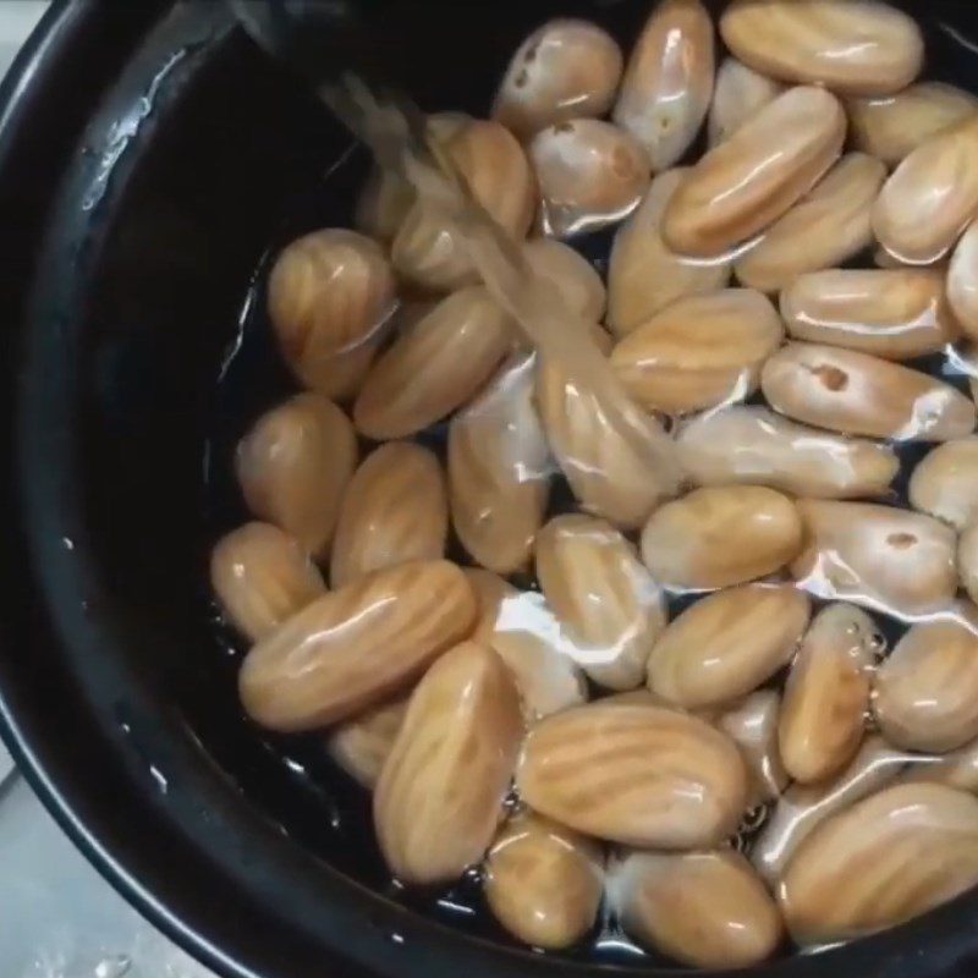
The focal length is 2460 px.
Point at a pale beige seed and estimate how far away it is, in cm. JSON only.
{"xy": [448, 767], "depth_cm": 31.9}
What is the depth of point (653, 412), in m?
0.352
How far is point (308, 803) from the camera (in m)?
0.336
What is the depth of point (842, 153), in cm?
36.8
